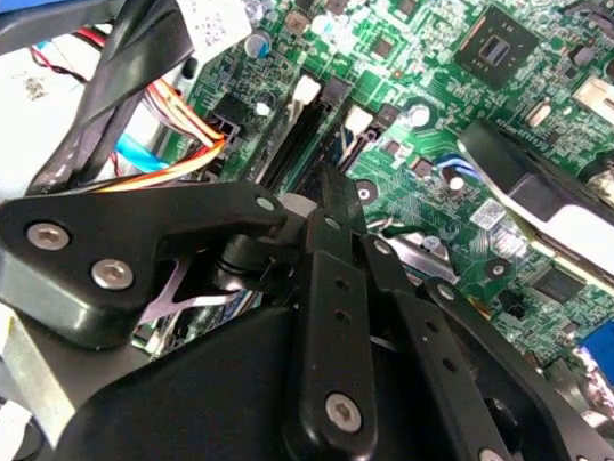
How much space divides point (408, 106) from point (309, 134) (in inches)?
1.51

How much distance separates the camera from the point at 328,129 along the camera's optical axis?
17.2 centimetres

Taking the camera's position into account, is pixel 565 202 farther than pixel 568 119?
No

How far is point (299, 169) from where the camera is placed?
0.183m

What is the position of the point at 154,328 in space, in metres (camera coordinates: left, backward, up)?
(0.079, -0.232, -0.050)

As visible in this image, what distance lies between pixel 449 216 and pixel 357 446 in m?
0.149

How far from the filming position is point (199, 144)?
5.83 inches

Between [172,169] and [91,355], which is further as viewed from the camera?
[172,169]

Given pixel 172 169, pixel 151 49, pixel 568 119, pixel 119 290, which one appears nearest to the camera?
pixel 119 290

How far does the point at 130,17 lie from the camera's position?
0.102 m

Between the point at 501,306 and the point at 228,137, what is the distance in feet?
0.511

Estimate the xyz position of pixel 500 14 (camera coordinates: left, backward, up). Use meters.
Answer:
(-0.066, -0.152, 0.073)

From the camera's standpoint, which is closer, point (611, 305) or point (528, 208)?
point (528, 208)

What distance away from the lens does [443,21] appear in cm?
15.4

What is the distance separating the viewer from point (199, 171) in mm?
160

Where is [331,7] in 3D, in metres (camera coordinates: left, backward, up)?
(-0.008, -0.150, 0.075)

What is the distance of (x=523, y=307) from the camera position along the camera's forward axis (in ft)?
0.699

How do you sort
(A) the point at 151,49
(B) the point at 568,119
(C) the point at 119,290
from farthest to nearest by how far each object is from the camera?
1. (B) the point at 568,119
2. (A) the point at 151,49
3. (C) the point at 119,290

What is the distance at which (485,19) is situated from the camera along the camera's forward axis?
153mm

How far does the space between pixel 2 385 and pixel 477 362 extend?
10.1 centimetres

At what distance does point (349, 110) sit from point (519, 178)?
66mm

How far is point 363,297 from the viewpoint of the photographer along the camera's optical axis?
96mm

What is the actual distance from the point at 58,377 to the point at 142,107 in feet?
0.444
